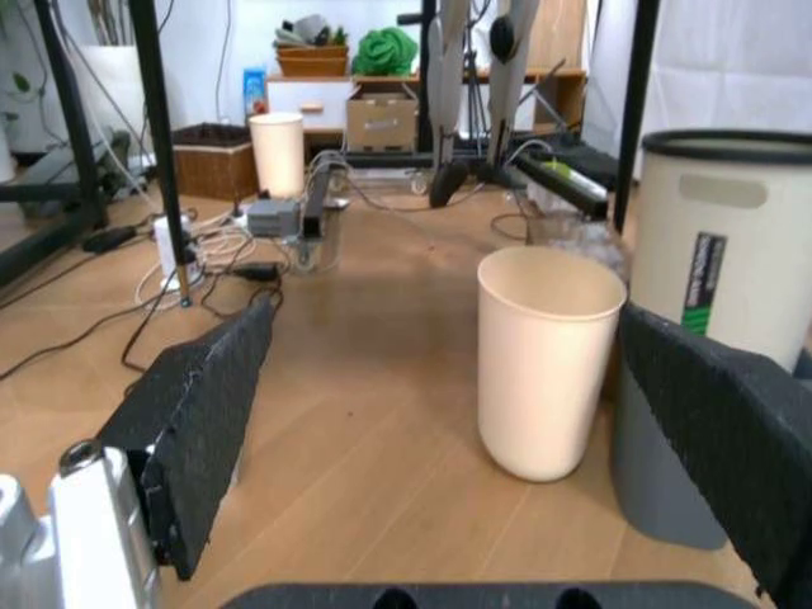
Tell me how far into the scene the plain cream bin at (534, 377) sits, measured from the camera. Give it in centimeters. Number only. 60.9
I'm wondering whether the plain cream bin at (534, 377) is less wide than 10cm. no
